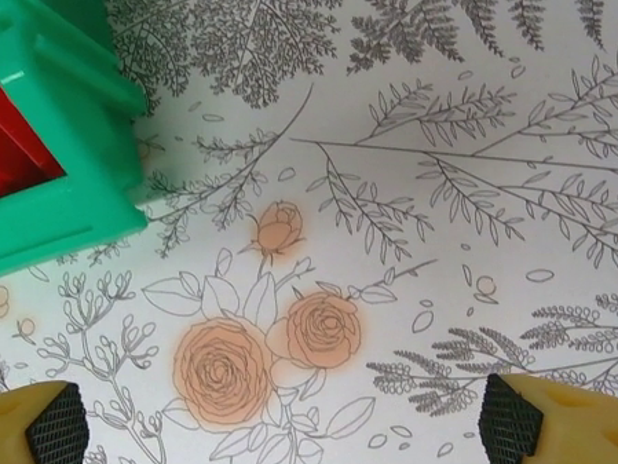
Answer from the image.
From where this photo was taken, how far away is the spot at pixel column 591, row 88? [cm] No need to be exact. Approx. 18 centimeters.
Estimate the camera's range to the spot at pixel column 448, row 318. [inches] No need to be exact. Approx. 7 inches.
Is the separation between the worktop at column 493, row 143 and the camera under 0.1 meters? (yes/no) No.
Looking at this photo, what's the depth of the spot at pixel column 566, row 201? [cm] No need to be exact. Approx. 18 centimeters.
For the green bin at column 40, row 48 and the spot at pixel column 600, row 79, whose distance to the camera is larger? The spot at pixel column 600, row 79.
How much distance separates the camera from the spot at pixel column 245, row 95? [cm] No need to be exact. Approx. 21 centimeters.
